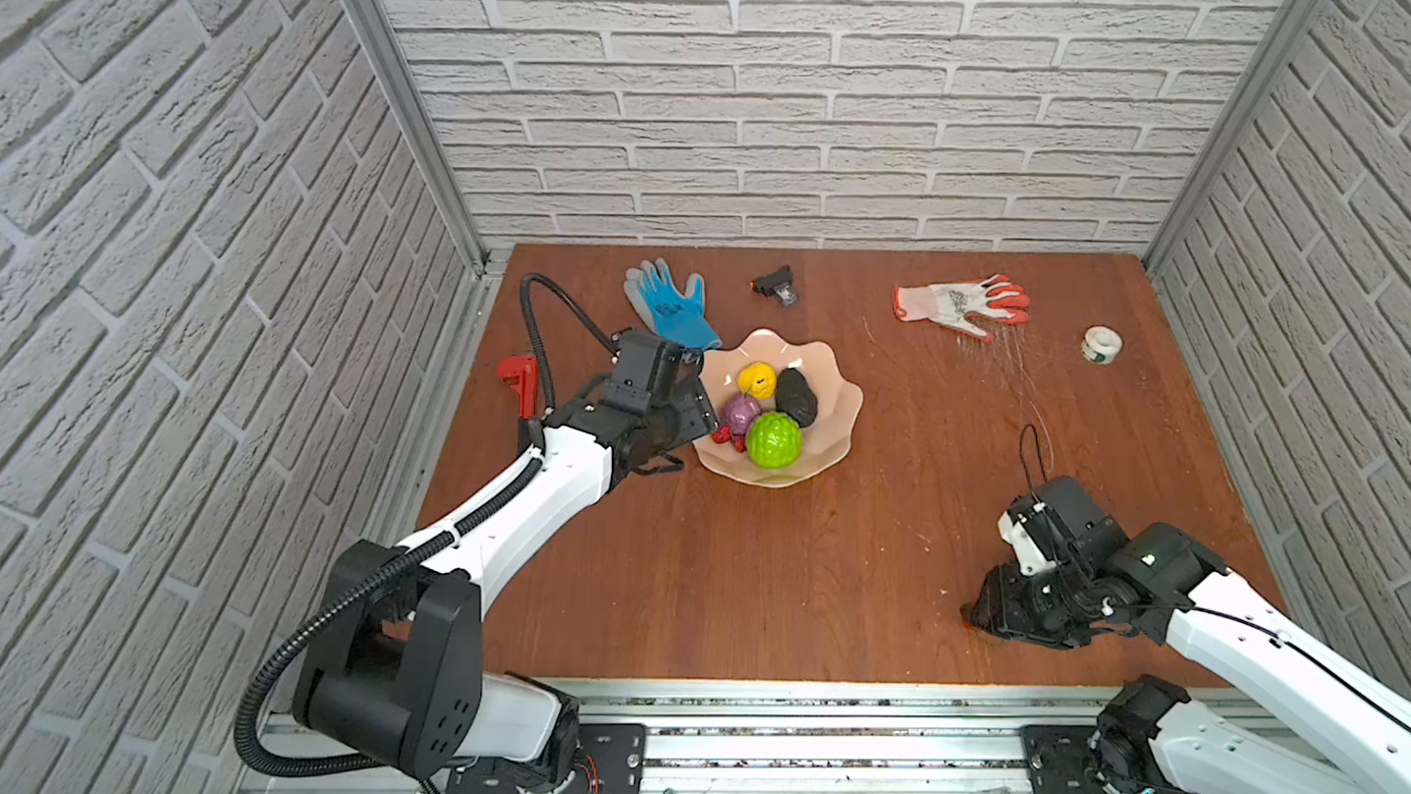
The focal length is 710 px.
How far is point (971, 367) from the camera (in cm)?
110.7
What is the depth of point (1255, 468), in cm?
103.4
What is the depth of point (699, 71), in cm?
102.0
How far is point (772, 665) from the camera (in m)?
0.826
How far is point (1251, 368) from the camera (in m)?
1.035
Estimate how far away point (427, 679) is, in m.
0.421
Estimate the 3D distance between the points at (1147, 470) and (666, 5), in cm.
91.2
